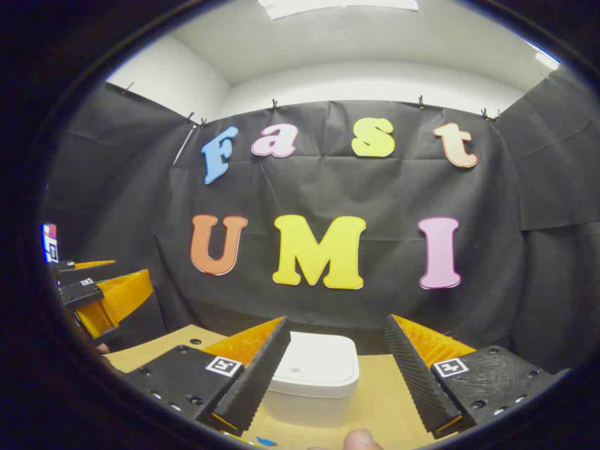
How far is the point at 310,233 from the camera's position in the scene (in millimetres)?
752

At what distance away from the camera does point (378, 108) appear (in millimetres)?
785

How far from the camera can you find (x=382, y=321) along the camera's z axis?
60.7 centimetres

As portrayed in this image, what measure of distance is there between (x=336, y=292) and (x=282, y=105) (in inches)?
45.35

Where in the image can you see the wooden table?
(376,400)

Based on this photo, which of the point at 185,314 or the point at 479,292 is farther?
the point at 185,314

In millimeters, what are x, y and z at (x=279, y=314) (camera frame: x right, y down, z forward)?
(-97, 391, 714)

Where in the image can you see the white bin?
(314, 374)

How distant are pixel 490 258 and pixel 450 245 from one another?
0.21 m

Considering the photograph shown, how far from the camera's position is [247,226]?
83.6cm

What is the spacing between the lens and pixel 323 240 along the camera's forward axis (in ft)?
2.41

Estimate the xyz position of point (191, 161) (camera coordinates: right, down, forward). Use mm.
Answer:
(-648, -410, 978)

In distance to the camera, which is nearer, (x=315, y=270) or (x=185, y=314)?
(x=315, y=270)

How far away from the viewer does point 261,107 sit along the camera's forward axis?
1.22 metres

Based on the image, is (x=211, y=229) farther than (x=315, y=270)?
Yes

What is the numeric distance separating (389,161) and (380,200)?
0.20m

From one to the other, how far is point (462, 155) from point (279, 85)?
5.140 feet

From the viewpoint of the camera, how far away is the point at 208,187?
3.114ft

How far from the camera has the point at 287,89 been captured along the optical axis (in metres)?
1.27
